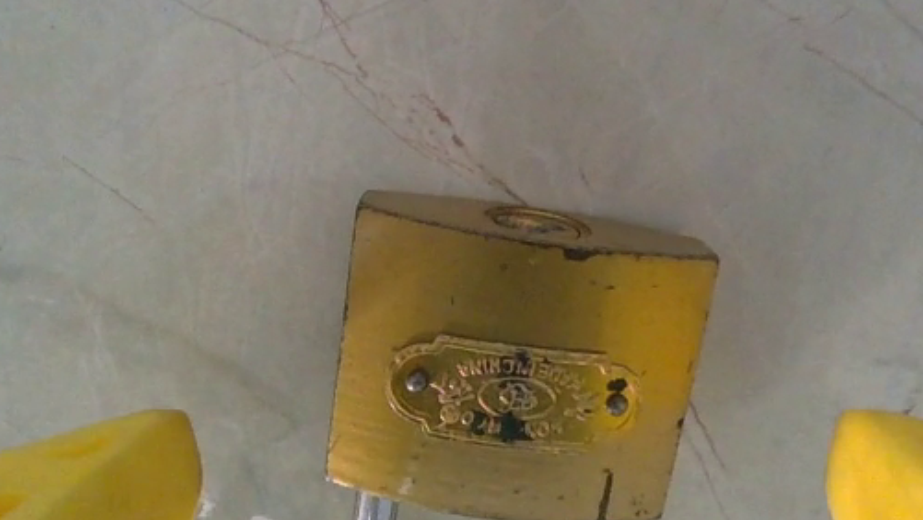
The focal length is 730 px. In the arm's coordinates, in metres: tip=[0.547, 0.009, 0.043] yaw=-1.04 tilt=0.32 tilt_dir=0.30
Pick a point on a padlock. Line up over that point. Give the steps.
Padlock: at (524, 340)
Going straight down, the gripper lands at: (511, 440)
Offset right in the picture: about 0.001 m
Offset up in the picture: about 0.013 m
Picture right, in the arm's axes = (cos(yaw), sin(yaw)) = (cos(-1.04), sin(-1.04)) = (0.506, -0.862)
Picture up, in the arm's axes = (-sin(yaw), cos(yaw)) = (0.862, 0.506)
Move = offset right * picture right + offset up * picture up = 0.001 * (0.506, -0.862) + 0.013 * (0.862, 0.506) = (0.012, 0.006) m
New position = tip + move = (0.547, 0.009) + (0.012, 0.006) = (0.559, 0.015) m
Length of the move = sqrt(0.012^2 + 0.006^2) = 0.013 m
Lined up already (within 0.02 m)? 0.013 < 0.02, so yes
